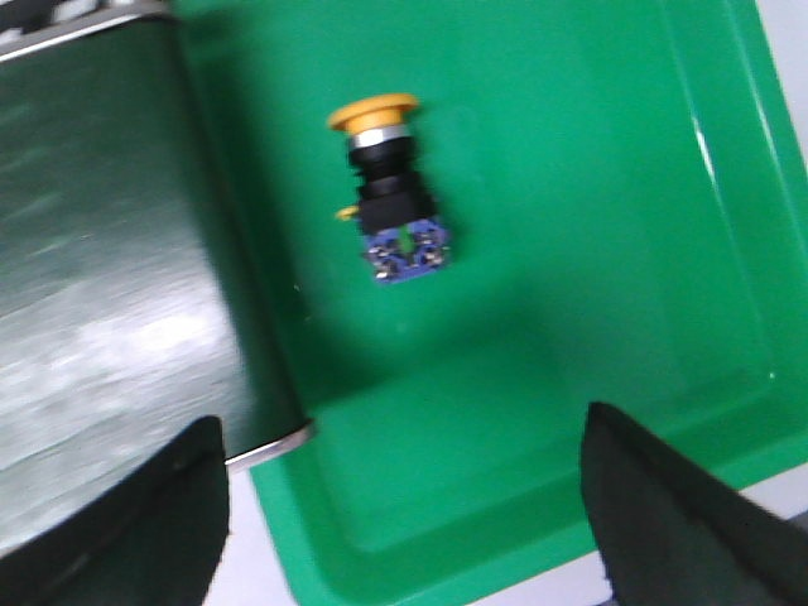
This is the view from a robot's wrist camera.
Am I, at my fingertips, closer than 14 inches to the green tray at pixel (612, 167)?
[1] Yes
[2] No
1
